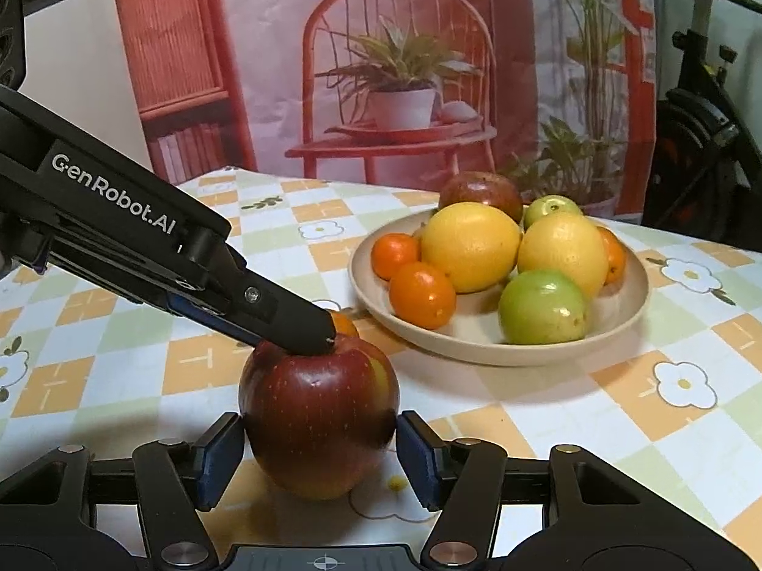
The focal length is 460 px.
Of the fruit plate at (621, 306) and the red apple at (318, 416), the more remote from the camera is the fruit plate.
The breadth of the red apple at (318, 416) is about 5cm.
